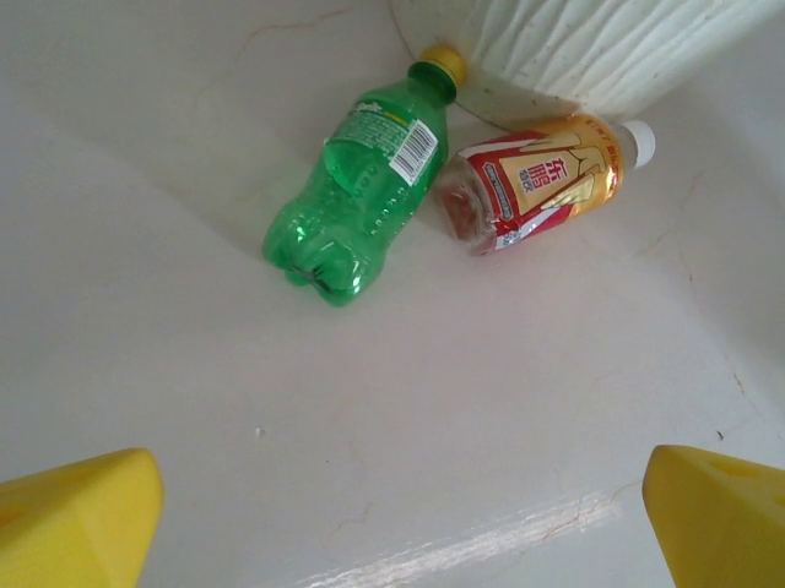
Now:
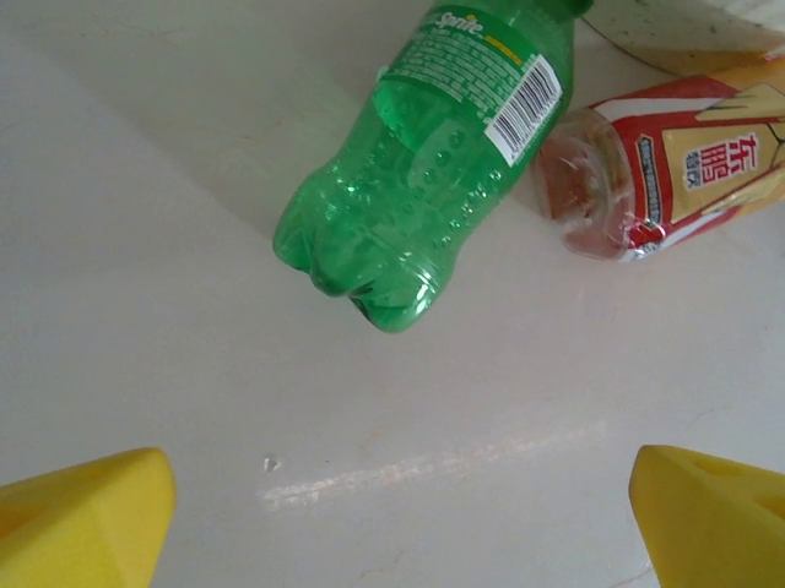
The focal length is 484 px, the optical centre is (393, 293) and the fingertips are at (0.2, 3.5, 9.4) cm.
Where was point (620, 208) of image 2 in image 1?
[484, 211]
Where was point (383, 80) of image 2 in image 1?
[327, 144]
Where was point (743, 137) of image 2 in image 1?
[554, 159]
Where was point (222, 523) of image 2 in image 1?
[223, 485]
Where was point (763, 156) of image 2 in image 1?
[571, 169]
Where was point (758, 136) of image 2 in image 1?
[564, 158]
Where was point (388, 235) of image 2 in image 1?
[336, 232]
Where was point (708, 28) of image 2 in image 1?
[531, 103]
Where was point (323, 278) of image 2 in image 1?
[295, 266]
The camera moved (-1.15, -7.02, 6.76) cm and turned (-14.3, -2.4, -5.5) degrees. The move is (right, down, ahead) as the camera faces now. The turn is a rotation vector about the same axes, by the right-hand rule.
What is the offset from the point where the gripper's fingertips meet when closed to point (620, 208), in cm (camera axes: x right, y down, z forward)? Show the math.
Same point in image 1: (484, 211)
Lens distortion: small
Corrected for the turn = (484, 211) rotated by (14.3, 2.4, 5.5) degrees = (527, 88)
Disparity in y = 88 - 208 = -120 px
Pixels from centre = 88 - 293 = -205 px
Depth = (focal length · move down - pixels from centre · move ahead) / disparity = (484 · (-7.02) - (-205) · 6.76) / (-120) = (-3397.68 - (-1385.8)) / (-120) = -2011.88 / (-120) = 16.8 cm
Right of the camera = (x - centre x) · depth / focal length = (620 - 393) · 16.8 / 484 = 7.9 cm
Down from the camera = (y - centre y) · depth / focal length = (208 - 293) · 16.8 / 484 = -3.0 cm
Offset = (right, down, depth) - fingertips = (7.9, -3.0, 16.8) - (0.2, 3.5, 9.4) = (7.7, -6.5, 7.4) cm
Between the fingers? no
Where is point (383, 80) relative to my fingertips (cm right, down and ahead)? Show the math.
Same point in image 1: (327, 144)
Lens distortion: small
Corrected for the turn = (327, 144) rotated by (14.3, 2.4, 5.5) degrees = (363, -7)
Disparity in y = -7 - 80 = -87 px
Pixels from centre = -7 - 293 = -300 px
Depth = (focal length · move down - pixels from centre · move ahead) / disparity = (484 · (-7.02) - (-300) · 6.76) / (-87) = (-3397.68 - (-2028)) / (-87) = -1369.68 / (-87) = 15.7 cm
Right of the camera = (x - centre x) · depth / focal length = (383 - 393) · 15.7 / 484 = -0.3 cm
Down from the camera = (y - centre y) · depth / focal length = (80 - 293) · 15.7 / 484 = -6.9 cm
Offset = (right, down, depth) - fingertips = (-0.3, -6.9, 15.7) - (0.2, 3.5, 9.4) = (-0.5, -10.4, 6.3) cm
Between the fingers? no
